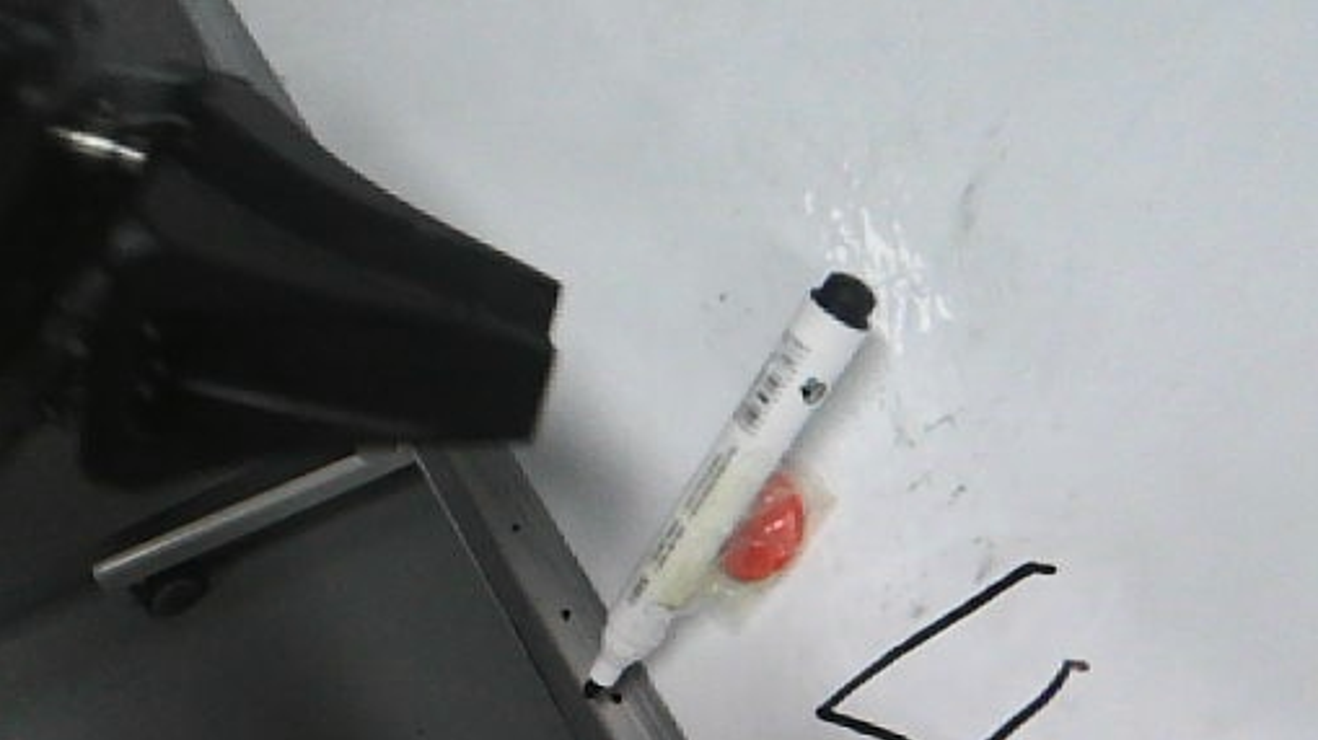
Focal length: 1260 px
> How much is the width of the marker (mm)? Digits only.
15
